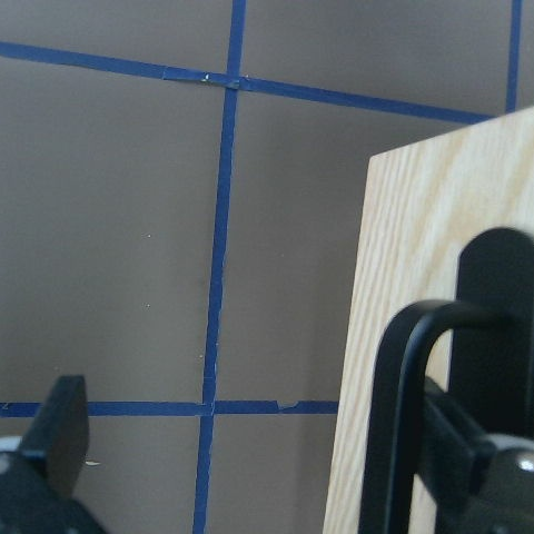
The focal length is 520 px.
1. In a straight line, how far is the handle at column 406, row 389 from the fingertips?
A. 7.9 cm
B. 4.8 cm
B
